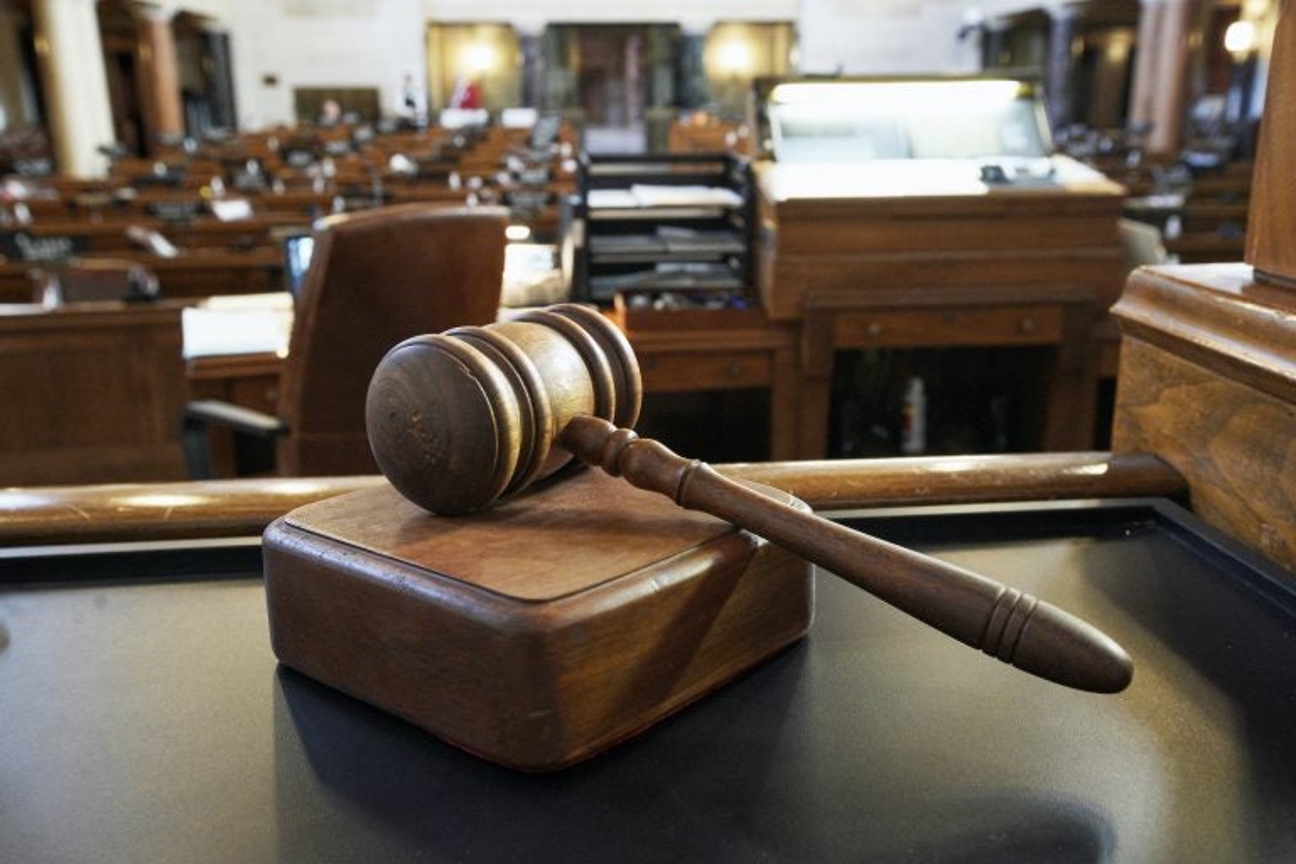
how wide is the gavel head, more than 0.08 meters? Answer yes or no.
No.
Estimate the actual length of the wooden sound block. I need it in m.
0.163
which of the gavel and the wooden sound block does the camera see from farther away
gavel
